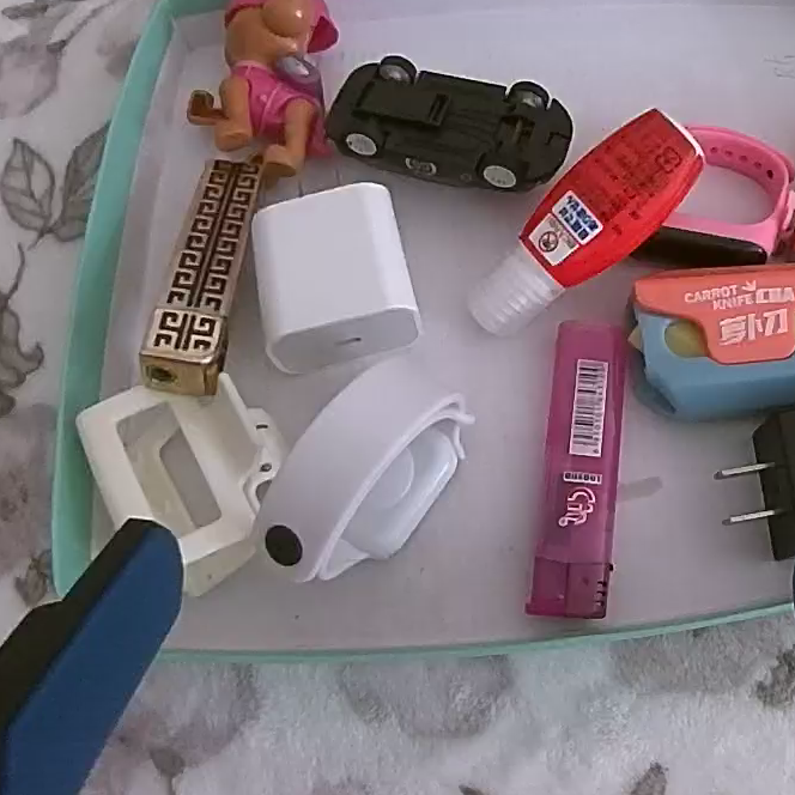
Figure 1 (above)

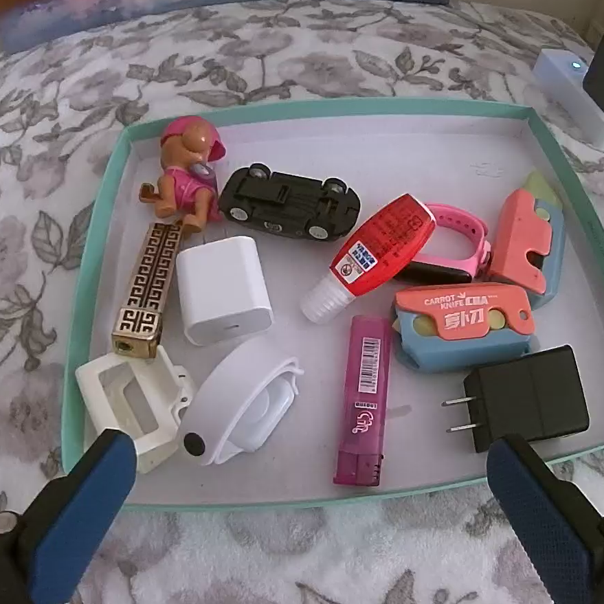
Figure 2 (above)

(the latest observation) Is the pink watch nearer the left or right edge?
Right.
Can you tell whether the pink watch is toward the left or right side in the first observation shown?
Right.
